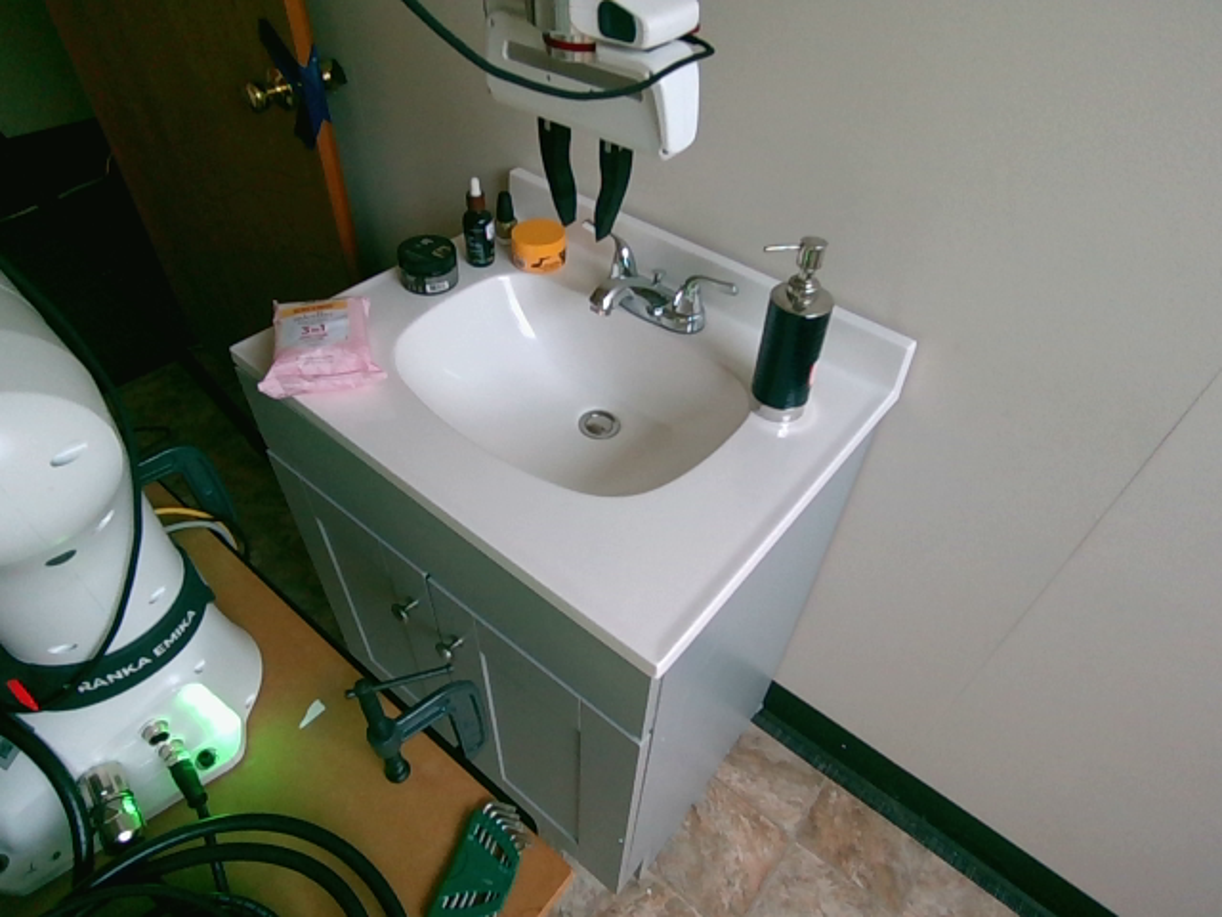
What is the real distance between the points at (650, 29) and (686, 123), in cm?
7.4
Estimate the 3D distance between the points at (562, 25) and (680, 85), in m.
0.093
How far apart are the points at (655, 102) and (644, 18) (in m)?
0.055
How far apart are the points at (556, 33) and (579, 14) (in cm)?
3.7
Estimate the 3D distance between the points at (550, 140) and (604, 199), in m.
0.068
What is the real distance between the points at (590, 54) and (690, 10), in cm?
7.8
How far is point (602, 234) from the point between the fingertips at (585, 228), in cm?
2.6
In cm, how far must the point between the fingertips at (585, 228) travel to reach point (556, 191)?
4.1
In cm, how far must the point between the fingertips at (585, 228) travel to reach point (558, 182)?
4.7
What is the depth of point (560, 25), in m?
0.530
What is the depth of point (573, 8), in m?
0.516
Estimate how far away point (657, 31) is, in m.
0.504
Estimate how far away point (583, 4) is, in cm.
51.3
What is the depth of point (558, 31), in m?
0.534
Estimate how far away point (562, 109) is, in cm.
60.1
